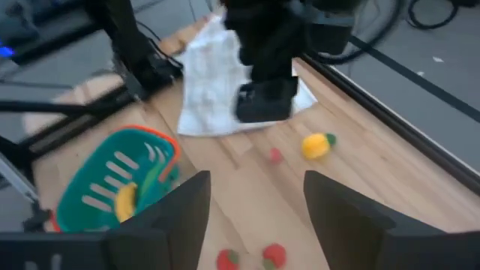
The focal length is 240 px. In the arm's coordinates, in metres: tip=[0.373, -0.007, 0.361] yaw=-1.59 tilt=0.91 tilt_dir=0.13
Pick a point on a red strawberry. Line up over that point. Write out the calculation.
Red strawberry: at (227, 258)
Where the gripper would land: (284, 253)
Gap right in the picture ~ -0.103 m
Gap up in the picture ~ -0.005 m
Picture right, in the arm's axes = (cos(yaw), sin(yaw)) = (cos(-1.59), sin(-1.59)) = (-0.019, -1.000)
Picture up, in the arm's axes = (-sin(yaw), cos(yaw)) = (1.000, -0.019)
Move = gap right * picture right + gap up * picture up = -0.103 * (-0.019, -1.000) + (-0.005) * (1.000, -0.019) = (-0.003, 0.103) m
Target = tip + move = (0.373, -0.007) + (-0.003, 0.103) = (0.370, 0.096) m
Length of the move = sqrt((-0.003)**2 + 0.103**2) = 0.103 m
Lined up before the move (within 0.02 m)? 0.103 >= 0.02, so no
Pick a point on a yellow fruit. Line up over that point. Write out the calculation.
Yellow fruit: at (317, 145)
Where the gripper would land: (284, 253)
Gap right in the picture ~ 0.082 m
Gap up in the picture ~ 0.191 m
Picture right, in the arm's axes = (cos(yaw), sin(yaw)) = (cos(-1.59), sin(-1.59)) = (-0.019, -1.000)
Picture up, in the arm's axes = (-sin(yaw), cos(yaw)) = (1.000, -0.019)
Move = gap right * picture right + gap up * picture up = 0.082 * (-0.019, -1.000) + 0.191 * (1.000, -0.019) = (0.189, -0.086) m
Target = tip + move = (0.373, -0.007) + (0.189, -0.086) = (0.562, -0.093) m
Length of the move = sqrt(0.189**2 + (-0.086)**2) = 0.208 m
Lined up before the move (within 0.02 m)? 0.208 >= 0.02, so no
